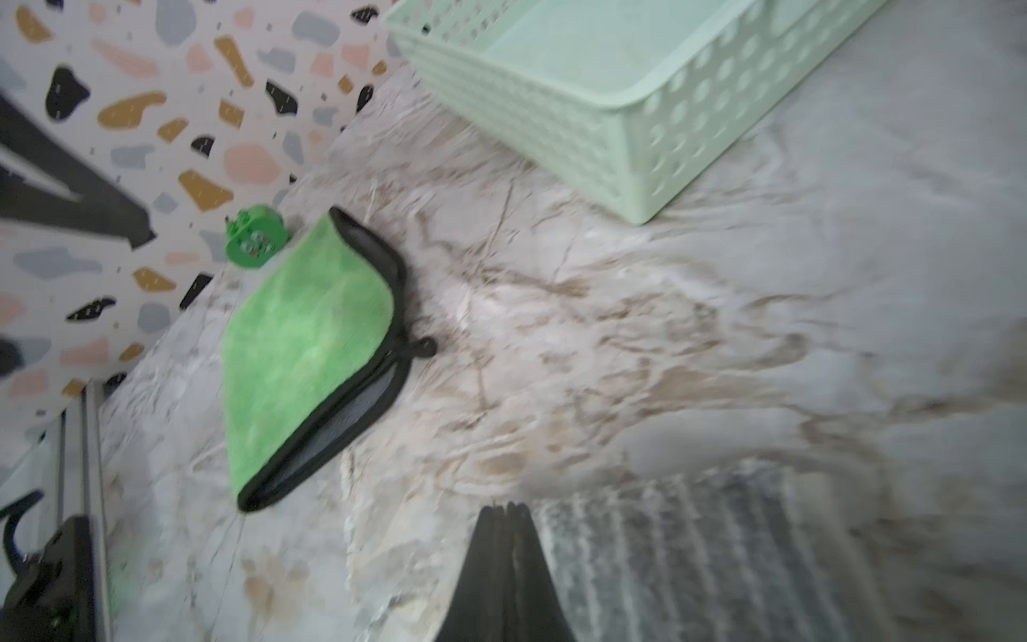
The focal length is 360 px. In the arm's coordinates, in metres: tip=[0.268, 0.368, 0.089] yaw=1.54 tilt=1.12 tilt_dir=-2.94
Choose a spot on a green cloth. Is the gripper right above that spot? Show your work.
Green cloth: pixel (308, 328)
Where the gripper would land: (567, 542)
Offset right in the image ~ -0.183 m
Offset up in the image ~ 0.130 m
Image right, in the arm's axes = (cos(yaw), sin(yaw)) = (cos(1.54), sin(1.54)) = (0.031, 1.000)
Image up, in the arm's axes = (-sin(yaw), cos(yaw)) = (-1.000, 0.031)
Move = offset right * image right + offset up * image up = -0.183 * (0.031, 1.000) + 0.130 * (-1.000, 0.031) = (-0.136, -0.179) m
Target = tip + move = (0.268, 0.368) + (-0.136, -0.179) = (0.132, 0.189) m
Distance to move = sqrt((-0.136)**2 + (-0.179)**2) = 0.225 m
Lined up (within 0.02 m)? 0.225 >= 0.02, so no
